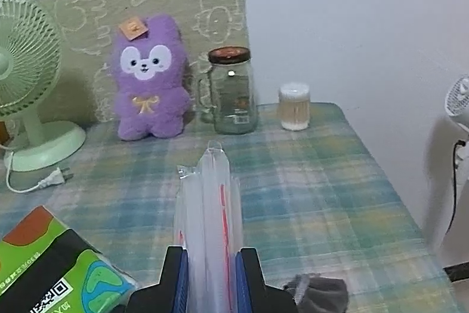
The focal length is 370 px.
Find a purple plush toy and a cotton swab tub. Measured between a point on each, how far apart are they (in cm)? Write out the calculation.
Purple plush toy: pixel (148, 78), depth ≈ 60.7 cm
Cotton swab tub: pixel (295, 106), depth ≈ 60.4 cm
Offset across the image ≈ 25.4 cm
Depth offset = 60.7 - 60.4 = 0.3 cm
Distance = √(offset across the image² + depth offset²) = √(25.4² + 0.3²) = 25.4 cm
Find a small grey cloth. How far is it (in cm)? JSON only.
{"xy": [317, 293], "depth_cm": 29.1}
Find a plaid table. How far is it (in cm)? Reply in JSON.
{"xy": [303, 186], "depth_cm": 48.4}
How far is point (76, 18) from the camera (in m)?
0.637
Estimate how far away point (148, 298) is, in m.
0.091
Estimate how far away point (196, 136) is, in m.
0.643
